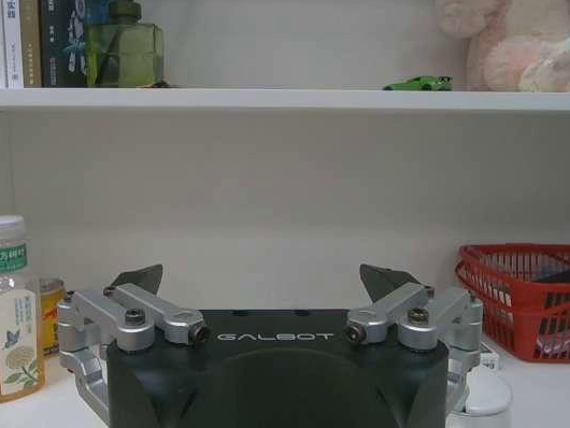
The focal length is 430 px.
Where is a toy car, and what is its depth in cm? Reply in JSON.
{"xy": [418, 83], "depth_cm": 50.7}
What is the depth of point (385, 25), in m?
0.660
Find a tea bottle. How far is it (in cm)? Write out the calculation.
Pixel: (10, 307)
Edges: (5, 216), (14, 399)
Span in pixels = sqrt((14 - 5)**2 + (399 - 216)**2) = 183 px
Actual span ~ 20.7 cm
Depth = focal length * actual span / span in pixels = 430 * 20.7 / 183 = 48.6 cm
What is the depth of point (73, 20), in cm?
49.8
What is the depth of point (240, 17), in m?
0.654
